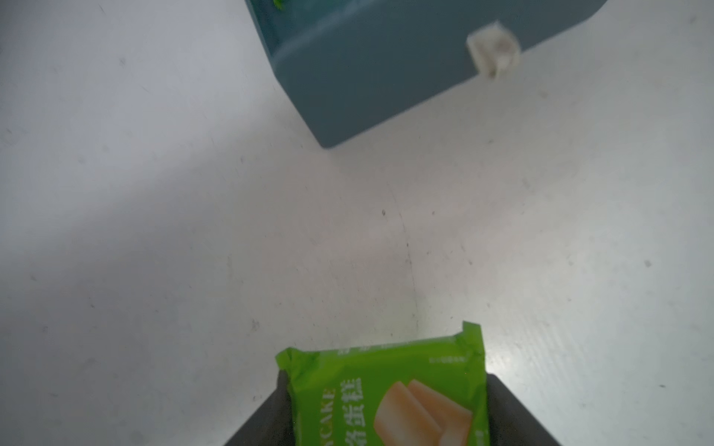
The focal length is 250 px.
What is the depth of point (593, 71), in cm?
15.4
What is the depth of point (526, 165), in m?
0.15
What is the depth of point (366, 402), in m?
0.07
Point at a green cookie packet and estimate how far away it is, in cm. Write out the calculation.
Location: (437, 380)
Opposite edges: (292, 411), (485, 382)
Span in the image = √((485 - 292)² + (411 - 382)²) = 195 px
Physical span ≈ 5.7 cm
Distance from the camera = focal length · physical span / span in the image = 250 · 5.7 / 195 = 7.3 cm
